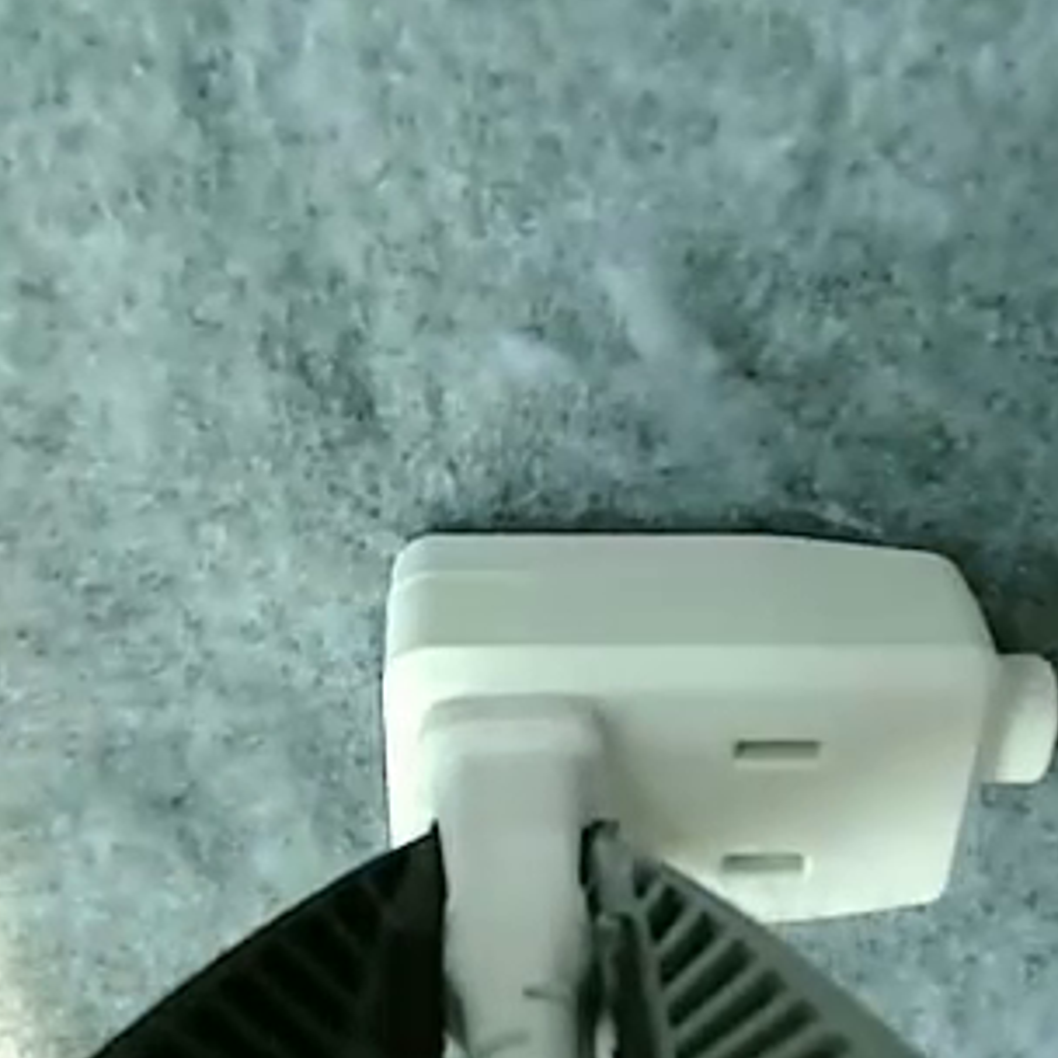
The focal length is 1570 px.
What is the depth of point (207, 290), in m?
0.12
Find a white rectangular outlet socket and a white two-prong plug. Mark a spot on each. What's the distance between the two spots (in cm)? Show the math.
White rectangular outlet socket: pixel (774, 645), depth ≈ 12.5 cm
White two-prong plug: pixel (509, 774), depth ≈ 12.4 cm
Offset across the image ≈ 2.3 cm
Depth offset = 12.5 − 12.4 = 0.1 cm
Straight-line distance = √(offset across the image² + depth offset²) = √(2.3² + 0.1²) = 2.3 cm
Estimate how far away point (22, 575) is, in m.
0.13
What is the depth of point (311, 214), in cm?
12.0
